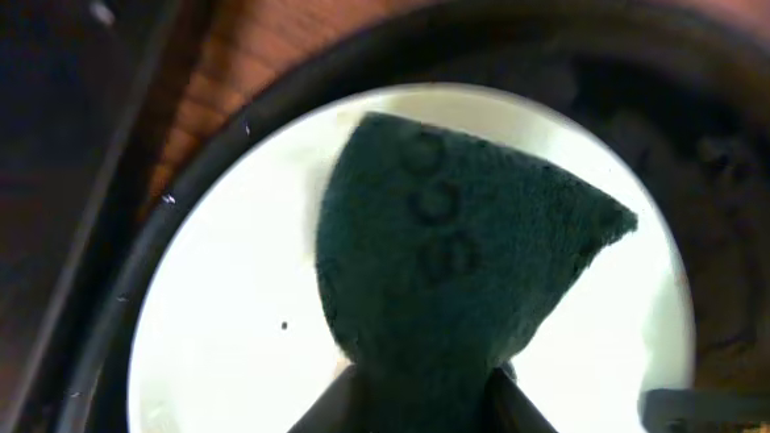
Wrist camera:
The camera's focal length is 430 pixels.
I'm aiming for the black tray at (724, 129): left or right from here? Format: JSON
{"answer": "right"}
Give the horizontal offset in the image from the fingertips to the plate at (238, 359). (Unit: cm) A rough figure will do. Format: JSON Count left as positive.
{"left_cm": 6}
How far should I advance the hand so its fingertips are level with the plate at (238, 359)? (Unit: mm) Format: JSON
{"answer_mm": 33}
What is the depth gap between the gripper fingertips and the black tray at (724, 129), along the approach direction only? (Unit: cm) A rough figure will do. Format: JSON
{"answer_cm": 12}
